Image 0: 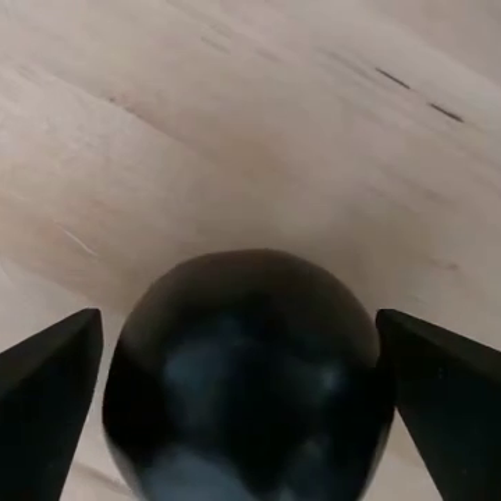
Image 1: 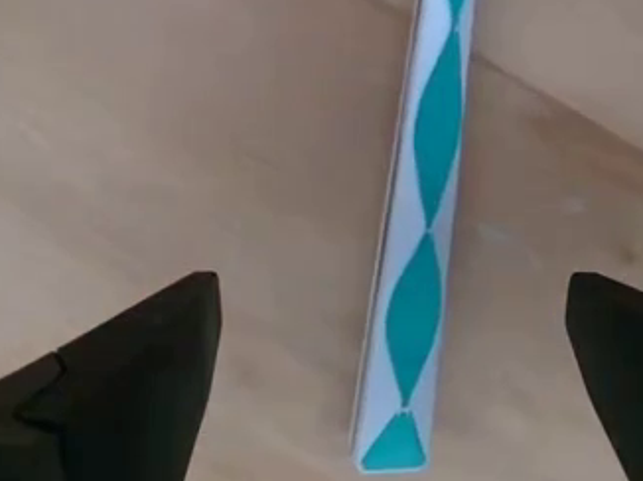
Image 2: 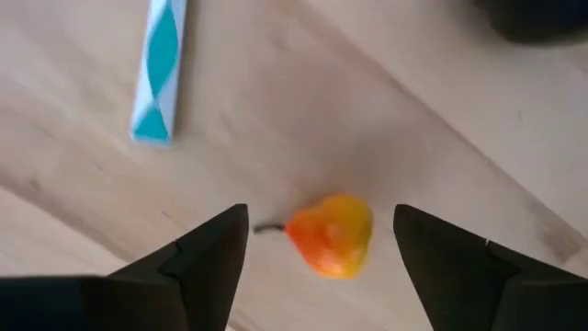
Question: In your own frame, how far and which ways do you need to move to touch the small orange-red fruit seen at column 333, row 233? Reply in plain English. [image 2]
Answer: 3 millimetres to the right, 4 millimetres down and 3 millimetres back from the fingertips.

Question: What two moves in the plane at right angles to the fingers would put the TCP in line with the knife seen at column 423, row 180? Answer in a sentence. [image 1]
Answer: Go 4 millimetres to the right and 20 millimetres up.

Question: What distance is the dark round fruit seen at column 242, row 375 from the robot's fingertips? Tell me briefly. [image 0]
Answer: approx 31 millimetres

